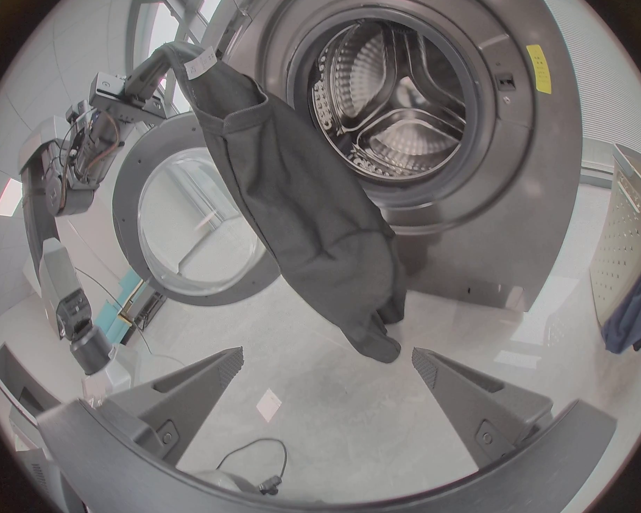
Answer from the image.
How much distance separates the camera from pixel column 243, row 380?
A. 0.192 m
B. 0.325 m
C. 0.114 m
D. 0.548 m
D
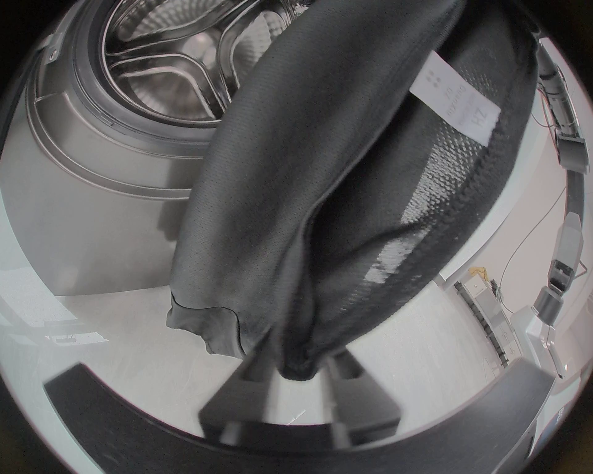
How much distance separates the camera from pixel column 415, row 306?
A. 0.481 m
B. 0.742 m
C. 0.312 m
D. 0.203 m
B
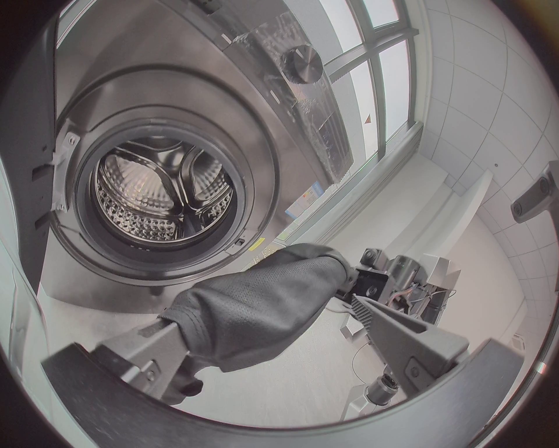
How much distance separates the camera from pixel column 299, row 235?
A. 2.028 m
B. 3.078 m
A
